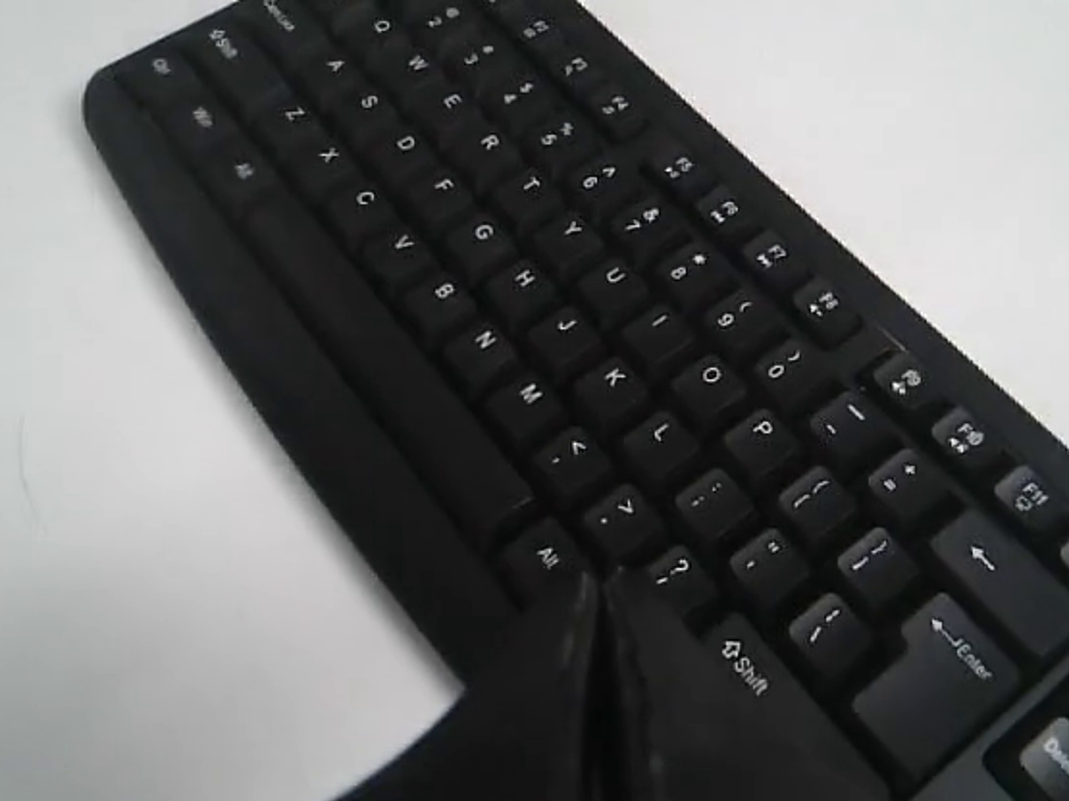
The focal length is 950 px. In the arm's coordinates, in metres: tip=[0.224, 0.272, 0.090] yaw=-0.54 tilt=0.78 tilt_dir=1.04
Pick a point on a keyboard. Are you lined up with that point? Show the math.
Keyboard: pixel (542, 337)
Spot straight below the gripper: (589, 753)
Error right in the picture ≈ -0.013 m
Error up in the picture ≈ 0.099 m
Picture right, in the arm's axes = (cos(yaw), sin(yaw)) = (cos(-0.54), sin(-0.54)) = (0.858, -0.514)
Picture up, in the arm's axes = (-sin(yaw), cos(yaw)) = (0.514, 0.858)
Move = error right * picture right + error up * picture up = -0.013 * (0.858, -0.514) + 0.099 * (0.514, 0.858) = (0.040, 0.092) m
Goal = tip + move = (0.224, 0.272) + (0.040, 0.092) = (0.264, 0.364) m
Length of the move = sqrt(0.040^2 + 0.092^2) = 0.100 m
Lined up (within 0.02 m)? 0.100 >= 0.02, so no
